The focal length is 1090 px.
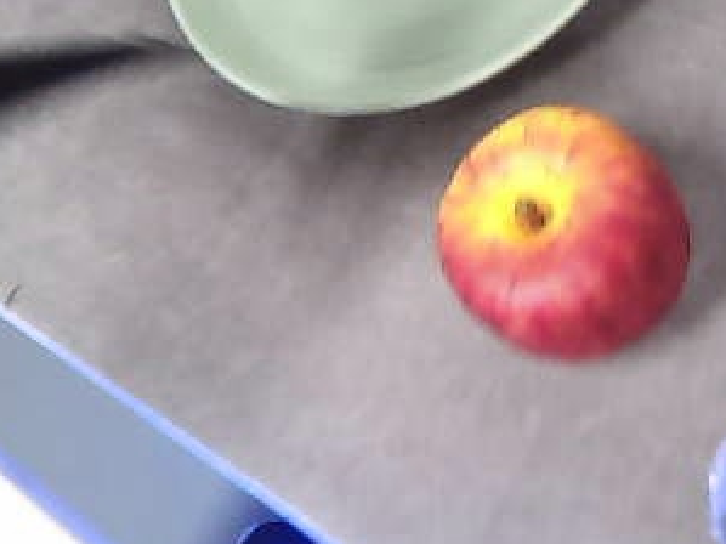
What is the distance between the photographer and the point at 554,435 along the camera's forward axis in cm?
34.6

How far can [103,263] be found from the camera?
433mm

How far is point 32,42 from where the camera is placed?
481 millimetres

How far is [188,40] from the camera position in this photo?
1.479 feet

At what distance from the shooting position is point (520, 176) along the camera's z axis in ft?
1.009

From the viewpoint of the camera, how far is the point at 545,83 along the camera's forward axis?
1.254ft

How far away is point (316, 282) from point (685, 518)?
148 mm

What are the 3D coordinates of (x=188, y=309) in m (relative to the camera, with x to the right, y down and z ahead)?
(-0.066, 0.014, 0.412)

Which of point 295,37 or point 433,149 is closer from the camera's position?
point 433,149

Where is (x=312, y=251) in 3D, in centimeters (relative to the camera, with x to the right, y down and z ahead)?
(-1.9, -0.8, 39.9)

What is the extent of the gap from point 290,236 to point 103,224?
0.279ft

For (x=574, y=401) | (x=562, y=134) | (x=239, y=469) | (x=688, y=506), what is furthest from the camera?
(x=239, y=469)

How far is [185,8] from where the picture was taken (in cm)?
42.5

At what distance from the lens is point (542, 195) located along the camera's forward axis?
11.99 inches

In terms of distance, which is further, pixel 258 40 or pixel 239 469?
pixel 258 40

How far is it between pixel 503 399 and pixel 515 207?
7.6cm

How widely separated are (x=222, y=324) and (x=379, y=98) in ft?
0.332

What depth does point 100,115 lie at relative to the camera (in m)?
0.455

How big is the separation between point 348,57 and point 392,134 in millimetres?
39

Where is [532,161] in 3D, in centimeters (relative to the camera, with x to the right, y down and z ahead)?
(4.8, -3.1, 30.6)

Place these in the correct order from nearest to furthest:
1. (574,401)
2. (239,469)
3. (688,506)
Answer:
1. (688,506)
2. (574,401)
3. (239,469)

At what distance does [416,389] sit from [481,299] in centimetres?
7.0

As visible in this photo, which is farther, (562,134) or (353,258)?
(353,258)
